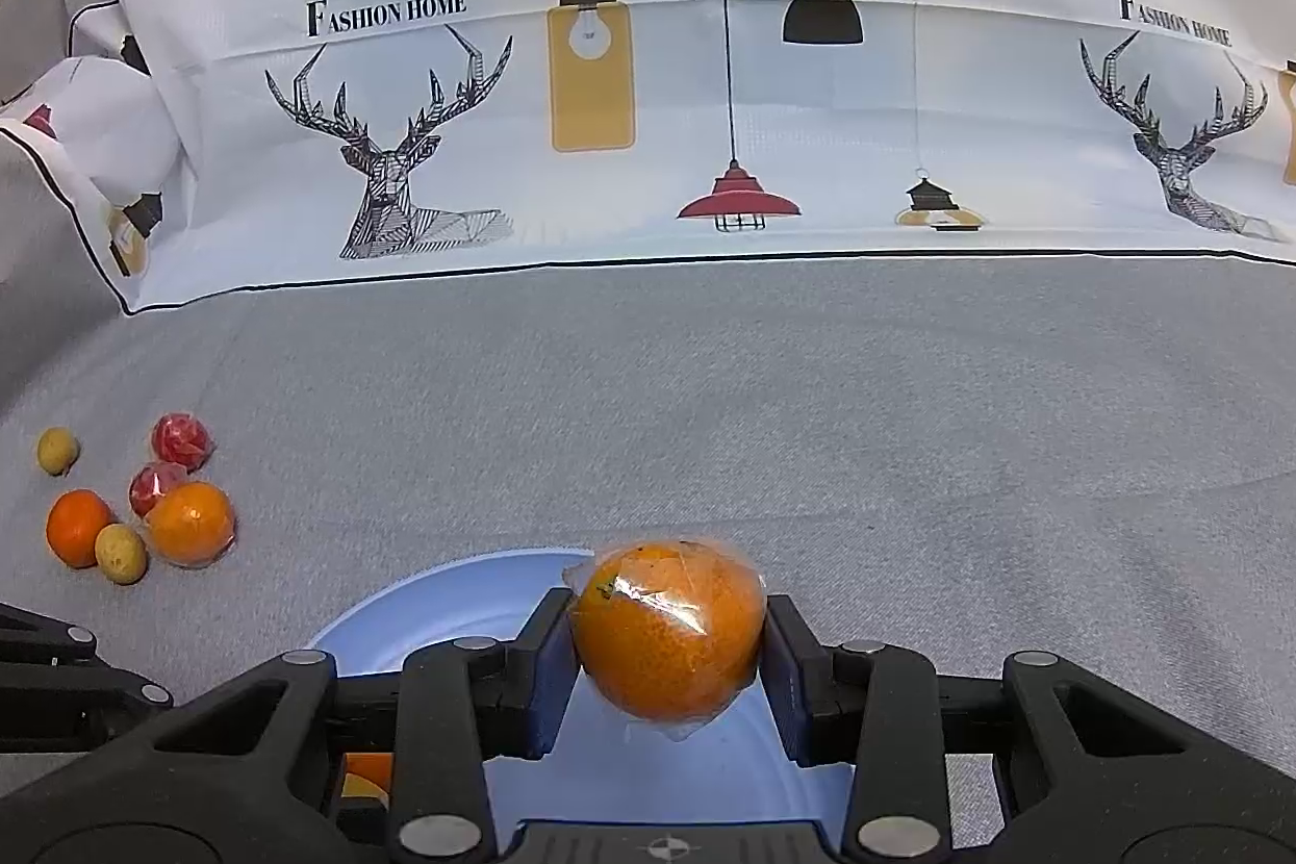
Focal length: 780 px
is the orange at (669, 619) closer to the camera than the grey cloth at (1219, 483) or farther? one word please Answer: closer
With the orange at (669, 619) as the goal, is the required motion of the grey cloth at (1219, 483) to the left or to the right in the image? Answer: left
Moving the small yellow fruit at (120, 554) toward the orange at (669, 619): is that a move to the left or to the right in this view? Answer: right
Which direction, right or left, gets the blue plate at (612, 769) over to the grey cloth at (1219, 483)? Answer: right
If the robot picked up the small yellow fruit at (120, 554), which way would it have to carry it in the image to reach the blue plate at (612, 769), down or up? Answer: down
with the orange at (669, 619) as reference, is the blue plate at (612, 769) up or down in the image Answer: down
